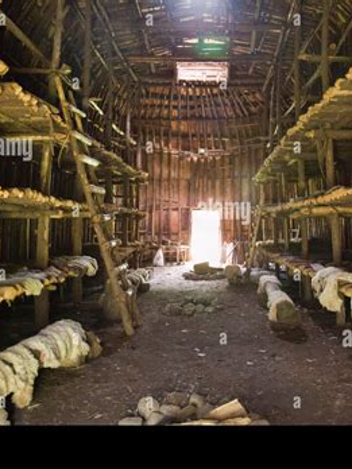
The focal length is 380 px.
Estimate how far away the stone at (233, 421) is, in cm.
418.8
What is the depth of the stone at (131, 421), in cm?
463.7
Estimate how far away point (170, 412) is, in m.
4.852
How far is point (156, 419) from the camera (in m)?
4.625
